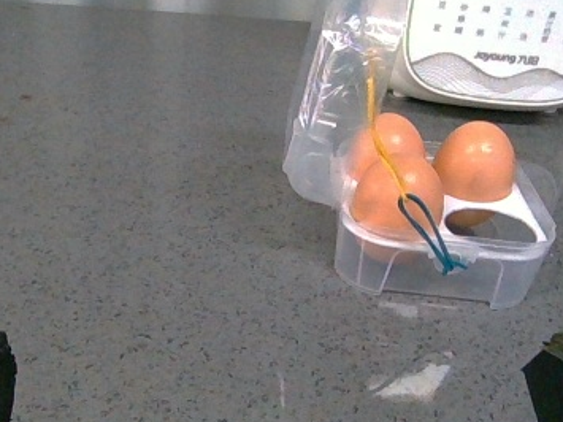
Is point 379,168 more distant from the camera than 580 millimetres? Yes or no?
no

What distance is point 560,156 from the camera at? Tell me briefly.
Estimated at 489 millimetres.

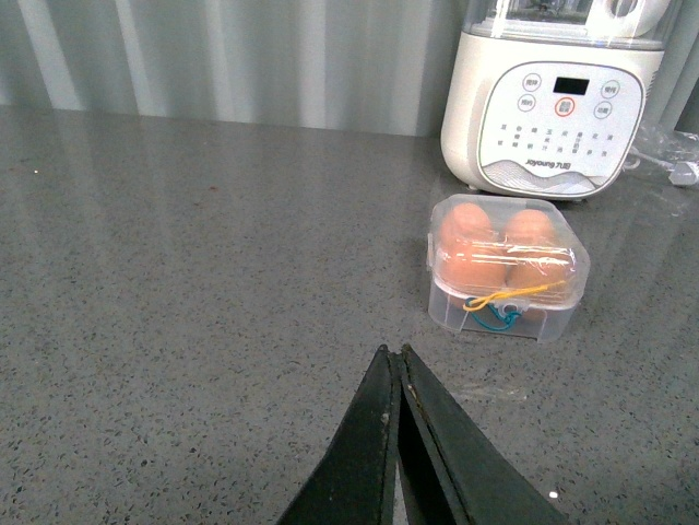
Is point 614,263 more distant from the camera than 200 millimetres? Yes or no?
yes

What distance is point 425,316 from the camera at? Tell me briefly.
Estimated at 318 millimetres.

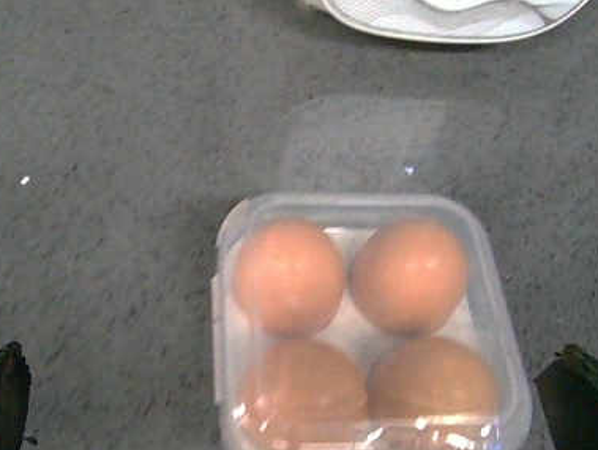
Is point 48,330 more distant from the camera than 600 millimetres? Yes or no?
no

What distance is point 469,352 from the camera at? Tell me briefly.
Estimated at 210 millimetres.

